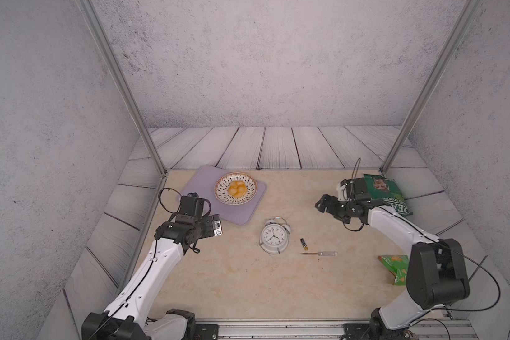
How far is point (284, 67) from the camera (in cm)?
88.7
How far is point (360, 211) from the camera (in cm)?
67.2
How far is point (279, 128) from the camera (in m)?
1.085
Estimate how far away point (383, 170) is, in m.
1.255
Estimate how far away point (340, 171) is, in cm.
124.3
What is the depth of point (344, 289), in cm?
84.6
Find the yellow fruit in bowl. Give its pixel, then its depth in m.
(238, 189), 1.106 m
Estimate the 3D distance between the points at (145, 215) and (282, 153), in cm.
72.6
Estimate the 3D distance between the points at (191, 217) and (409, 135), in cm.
102.4
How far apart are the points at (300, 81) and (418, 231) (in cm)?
68.2
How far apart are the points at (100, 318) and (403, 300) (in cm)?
63.0
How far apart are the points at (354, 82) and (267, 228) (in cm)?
67.7
